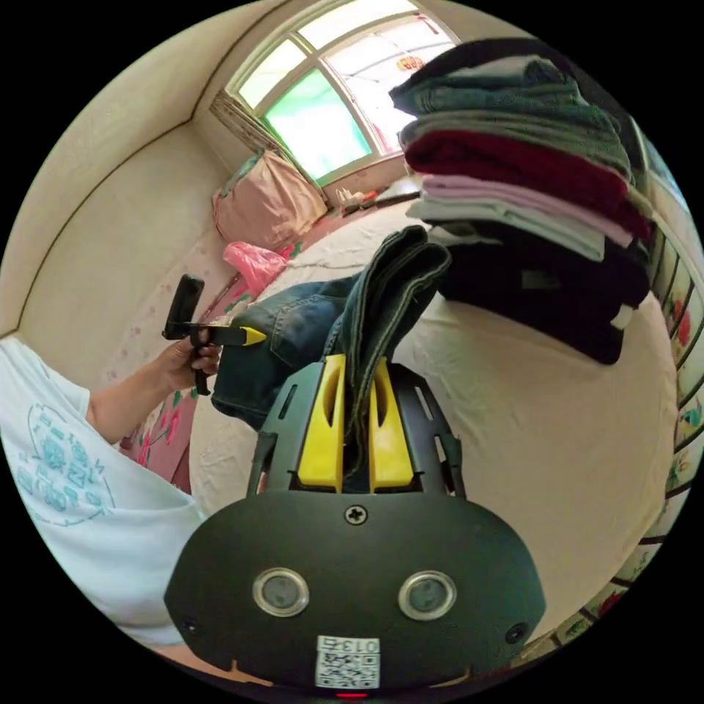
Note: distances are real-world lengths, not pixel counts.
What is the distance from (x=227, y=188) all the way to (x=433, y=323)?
257.2cm

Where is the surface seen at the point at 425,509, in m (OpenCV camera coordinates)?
(0.021, 0.041, 0.045)

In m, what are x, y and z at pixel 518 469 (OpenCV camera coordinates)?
(0.208, 0.138, 0.180)

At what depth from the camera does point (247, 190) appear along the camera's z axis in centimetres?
140.8

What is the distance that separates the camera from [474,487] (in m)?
0.198

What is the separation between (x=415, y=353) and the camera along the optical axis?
34.7 cm

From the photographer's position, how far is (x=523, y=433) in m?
0.198

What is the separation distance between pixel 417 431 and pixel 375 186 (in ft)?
6.448

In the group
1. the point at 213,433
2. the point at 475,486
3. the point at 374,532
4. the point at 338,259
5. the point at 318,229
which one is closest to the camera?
the point at 374,532

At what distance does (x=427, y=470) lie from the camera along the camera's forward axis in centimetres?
6.0

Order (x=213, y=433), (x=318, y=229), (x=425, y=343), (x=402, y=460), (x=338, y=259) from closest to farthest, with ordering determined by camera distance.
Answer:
1. (x=402, y=460)
2. (x=425, y=343)
3. (x=213, y=433)
4. (x=338, y=259)
5. (x=318, y=229)

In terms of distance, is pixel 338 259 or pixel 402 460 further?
pixel 338 259

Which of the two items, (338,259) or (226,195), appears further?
(226,195)

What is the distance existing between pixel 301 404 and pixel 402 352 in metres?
0.301

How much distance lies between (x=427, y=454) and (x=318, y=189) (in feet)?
7.476

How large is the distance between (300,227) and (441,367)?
188.4 cm

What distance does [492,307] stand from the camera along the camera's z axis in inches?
11.72

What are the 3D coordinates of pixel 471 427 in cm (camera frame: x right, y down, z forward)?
(16.5, 9.3, 24.0)

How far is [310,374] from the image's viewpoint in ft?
0.329

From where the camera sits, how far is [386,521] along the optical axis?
0.141ft

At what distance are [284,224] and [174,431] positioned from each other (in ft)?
6.018

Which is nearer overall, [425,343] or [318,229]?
[425,343]

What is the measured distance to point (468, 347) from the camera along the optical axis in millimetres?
302
